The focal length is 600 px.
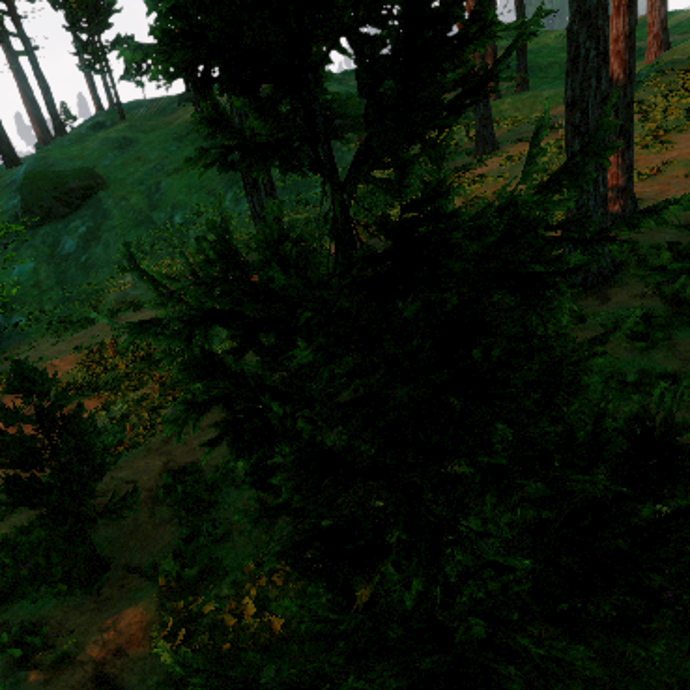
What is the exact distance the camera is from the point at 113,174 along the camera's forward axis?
43.9 m

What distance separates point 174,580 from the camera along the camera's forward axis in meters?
8.11

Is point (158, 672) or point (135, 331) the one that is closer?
point (135, 331)

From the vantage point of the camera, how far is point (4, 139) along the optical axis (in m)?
56.9

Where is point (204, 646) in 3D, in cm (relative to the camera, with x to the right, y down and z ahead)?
(-180, 384, 700)

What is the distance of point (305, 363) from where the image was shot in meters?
1.71

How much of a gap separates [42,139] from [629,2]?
74.0 metres

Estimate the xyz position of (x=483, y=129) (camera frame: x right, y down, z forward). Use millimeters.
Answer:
(6258, -9862, 31014)

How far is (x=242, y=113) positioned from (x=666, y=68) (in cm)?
2891

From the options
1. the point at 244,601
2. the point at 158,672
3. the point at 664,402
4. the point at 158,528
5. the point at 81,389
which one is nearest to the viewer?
the point at 664,402

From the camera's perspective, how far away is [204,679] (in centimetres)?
321

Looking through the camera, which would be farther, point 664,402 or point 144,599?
point 144,599

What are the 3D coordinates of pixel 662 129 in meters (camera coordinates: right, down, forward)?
(11.35, -7.54, 24.59)

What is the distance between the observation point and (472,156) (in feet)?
105

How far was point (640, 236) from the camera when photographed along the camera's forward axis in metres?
15.4

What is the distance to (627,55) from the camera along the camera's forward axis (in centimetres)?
1556

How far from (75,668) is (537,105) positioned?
125ft

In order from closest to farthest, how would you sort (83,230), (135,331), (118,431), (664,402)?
(135,331)
(664,402)
(118,431)
(83,230)

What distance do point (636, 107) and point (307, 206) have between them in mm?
16413

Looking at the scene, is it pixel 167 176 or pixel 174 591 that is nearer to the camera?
pixel 174 591

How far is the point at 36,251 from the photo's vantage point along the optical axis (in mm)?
38729

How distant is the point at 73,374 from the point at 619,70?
19755 millimetres

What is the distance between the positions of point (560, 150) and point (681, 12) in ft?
109
